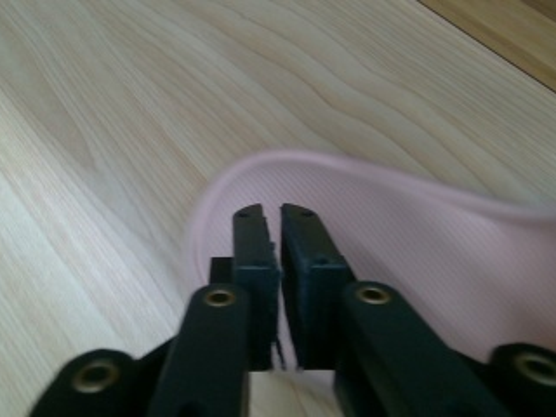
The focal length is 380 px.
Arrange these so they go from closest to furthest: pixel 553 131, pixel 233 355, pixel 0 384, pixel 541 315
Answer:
pixel 233 355 → pixel 541 315 → pixel 0 384 → pixel 553 131

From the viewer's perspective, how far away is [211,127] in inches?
7.28

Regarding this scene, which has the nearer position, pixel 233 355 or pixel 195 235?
pixel 233 355

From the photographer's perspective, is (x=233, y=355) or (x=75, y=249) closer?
(x=233, y=355)

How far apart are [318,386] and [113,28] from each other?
0.209 m

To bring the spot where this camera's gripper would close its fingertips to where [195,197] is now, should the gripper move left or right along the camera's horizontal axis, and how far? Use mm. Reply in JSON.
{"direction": "left", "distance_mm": 37}

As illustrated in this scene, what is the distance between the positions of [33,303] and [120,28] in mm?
152

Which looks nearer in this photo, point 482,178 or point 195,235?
point 195,235

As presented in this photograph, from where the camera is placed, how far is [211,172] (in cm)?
17.9

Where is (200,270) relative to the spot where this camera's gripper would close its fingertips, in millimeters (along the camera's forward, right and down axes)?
(18, -25, 15)

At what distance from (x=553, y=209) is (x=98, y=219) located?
0.203 m

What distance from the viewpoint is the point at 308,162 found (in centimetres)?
15.0

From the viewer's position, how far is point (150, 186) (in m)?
0.178

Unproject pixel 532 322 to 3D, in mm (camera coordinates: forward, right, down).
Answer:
(133, 84, 38)

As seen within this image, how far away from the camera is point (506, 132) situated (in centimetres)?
18.1

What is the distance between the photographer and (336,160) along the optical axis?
0.150m

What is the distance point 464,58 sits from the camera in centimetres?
19.2

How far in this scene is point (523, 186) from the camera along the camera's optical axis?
0.174 m

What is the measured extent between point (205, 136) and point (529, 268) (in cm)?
14.1

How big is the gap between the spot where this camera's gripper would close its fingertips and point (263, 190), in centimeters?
3.6

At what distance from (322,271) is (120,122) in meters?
0.154

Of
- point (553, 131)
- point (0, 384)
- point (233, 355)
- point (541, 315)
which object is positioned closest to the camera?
point (233, 355)

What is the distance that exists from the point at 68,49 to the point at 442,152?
202 millimetres

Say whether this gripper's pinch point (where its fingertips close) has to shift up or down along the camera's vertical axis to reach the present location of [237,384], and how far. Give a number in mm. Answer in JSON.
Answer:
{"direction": "down", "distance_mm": 17}

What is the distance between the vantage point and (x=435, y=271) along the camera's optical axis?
13.8cm

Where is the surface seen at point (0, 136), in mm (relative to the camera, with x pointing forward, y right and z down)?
(186, -148, -39)

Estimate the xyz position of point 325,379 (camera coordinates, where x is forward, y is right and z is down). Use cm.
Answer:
(15.2, 1.9, 6.8)
